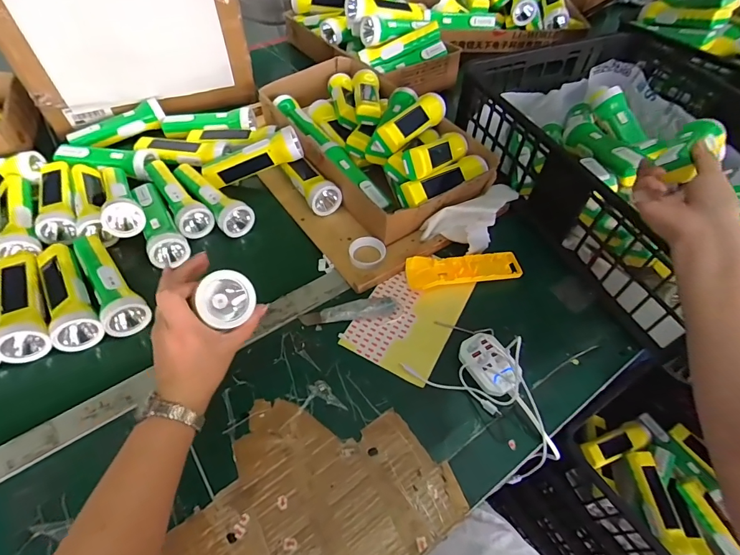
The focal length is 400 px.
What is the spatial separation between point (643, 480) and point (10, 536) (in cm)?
87.8

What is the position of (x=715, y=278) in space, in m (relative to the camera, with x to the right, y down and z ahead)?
(0.309, 0.001, 0.356)

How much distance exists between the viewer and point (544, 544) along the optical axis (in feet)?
3.037

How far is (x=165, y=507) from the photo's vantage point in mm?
320

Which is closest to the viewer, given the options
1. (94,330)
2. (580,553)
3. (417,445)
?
(417,445)

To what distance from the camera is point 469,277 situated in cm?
55.8

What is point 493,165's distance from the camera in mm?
633

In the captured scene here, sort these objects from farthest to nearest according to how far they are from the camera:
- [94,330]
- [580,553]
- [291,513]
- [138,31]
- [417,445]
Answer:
[580,553] → [138,31] → [94,330] → [417,445] → [291,513]

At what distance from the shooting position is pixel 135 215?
0.563 m

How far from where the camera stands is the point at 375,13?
798mm

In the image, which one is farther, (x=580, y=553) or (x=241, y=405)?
(x=580, y=553)

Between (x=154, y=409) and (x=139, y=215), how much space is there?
33.1 centimetres

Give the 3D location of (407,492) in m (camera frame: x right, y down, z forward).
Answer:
(0.039, 0.221, 0.409)

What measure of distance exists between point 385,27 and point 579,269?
2.008 feet

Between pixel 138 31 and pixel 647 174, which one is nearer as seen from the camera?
pixel 647 174

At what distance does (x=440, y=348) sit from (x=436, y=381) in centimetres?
4.4

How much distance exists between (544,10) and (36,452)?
1275 millimetres

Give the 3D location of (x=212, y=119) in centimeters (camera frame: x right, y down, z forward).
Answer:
(-29.4, -29.6, 74.4)

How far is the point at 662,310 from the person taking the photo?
1.590 feet

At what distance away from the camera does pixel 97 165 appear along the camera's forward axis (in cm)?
67.4

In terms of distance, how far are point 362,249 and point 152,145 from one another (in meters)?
0.428

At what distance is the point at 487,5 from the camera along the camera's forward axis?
37.86 inches

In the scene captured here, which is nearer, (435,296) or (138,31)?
(435,296)
